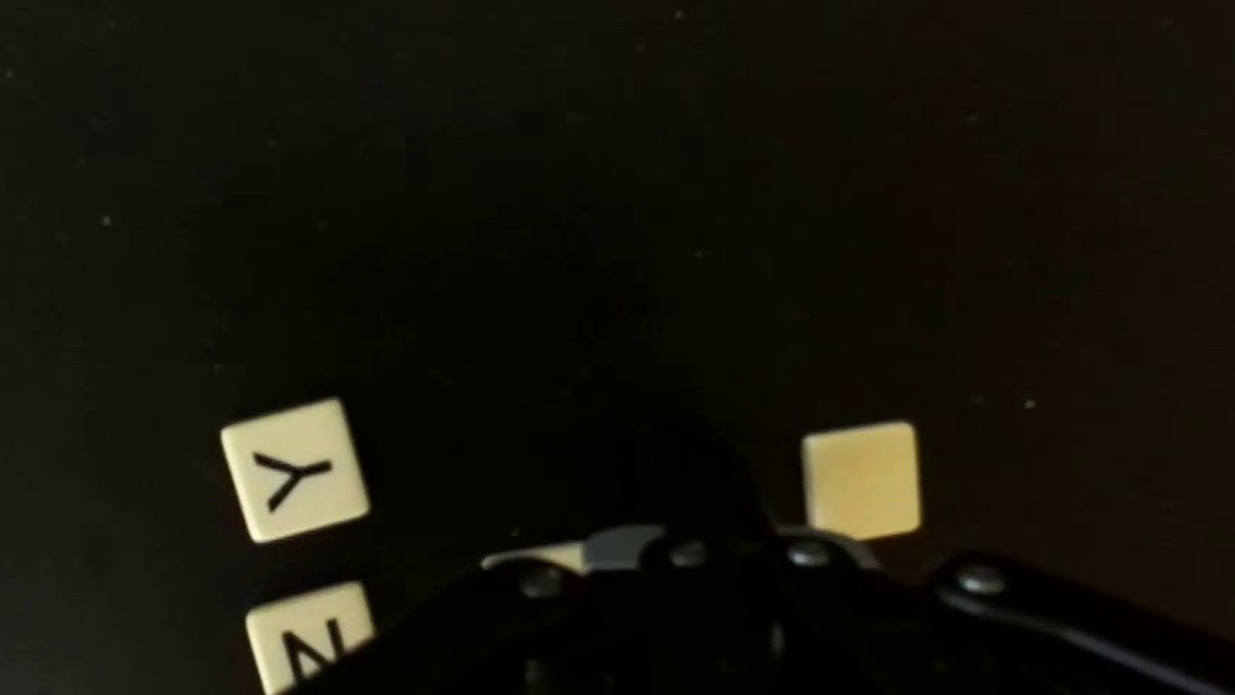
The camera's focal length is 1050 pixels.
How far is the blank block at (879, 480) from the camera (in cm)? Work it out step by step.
Physical span ≈ 2.1 cm
Edge pixels: (803, 486), (921, 478)
Span in pixels = √((921 - 803)² + (486 - 478)²) = 118 px
Depth = focal length × physical span / span in pixels = 1050 × 2.1 / 118 = 18.7 cm
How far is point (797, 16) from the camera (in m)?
0.17
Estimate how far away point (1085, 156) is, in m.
0.18
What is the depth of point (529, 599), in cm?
11.6
